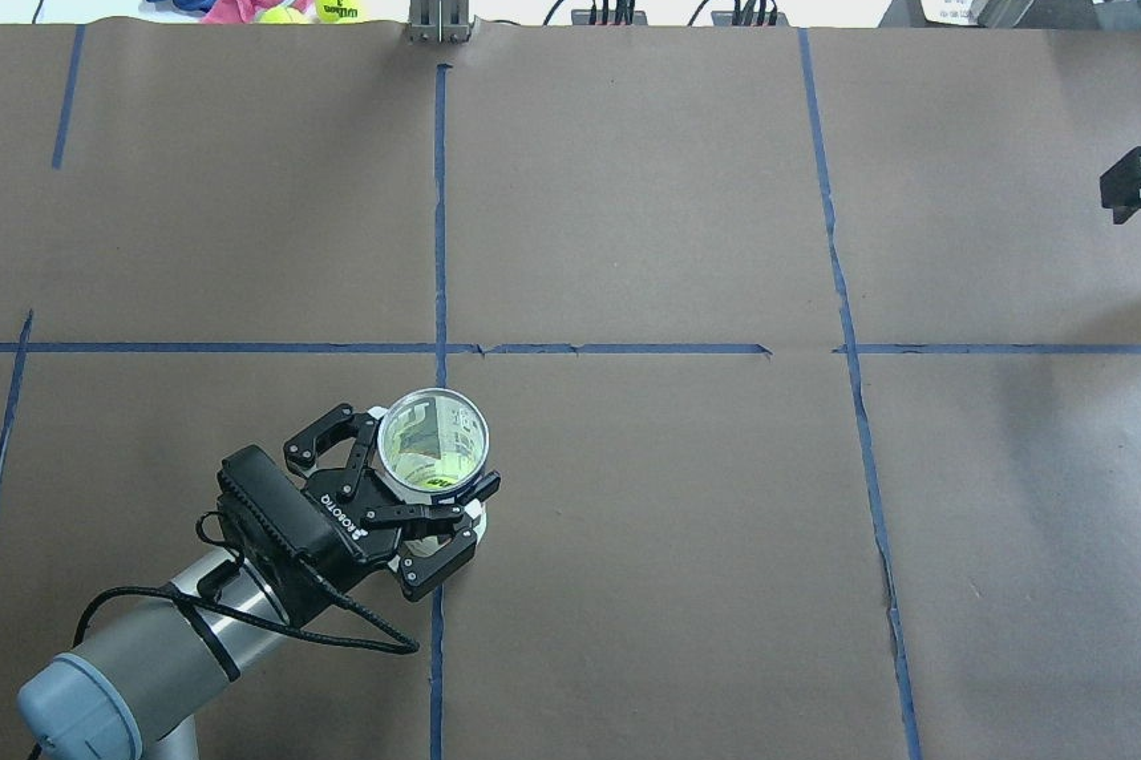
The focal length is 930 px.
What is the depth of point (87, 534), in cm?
82.8
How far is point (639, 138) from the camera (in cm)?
98.7
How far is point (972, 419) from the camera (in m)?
0.872
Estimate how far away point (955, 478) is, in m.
0.852
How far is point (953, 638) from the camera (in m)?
0.800
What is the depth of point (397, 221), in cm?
94.6
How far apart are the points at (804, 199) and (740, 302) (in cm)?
14.6
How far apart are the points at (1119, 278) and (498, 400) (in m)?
0.637
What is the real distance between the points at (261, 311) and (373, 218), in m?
0.152
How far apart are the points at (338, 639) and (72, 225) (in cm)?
50.7
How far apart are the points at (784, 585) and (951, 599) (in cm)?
14.4
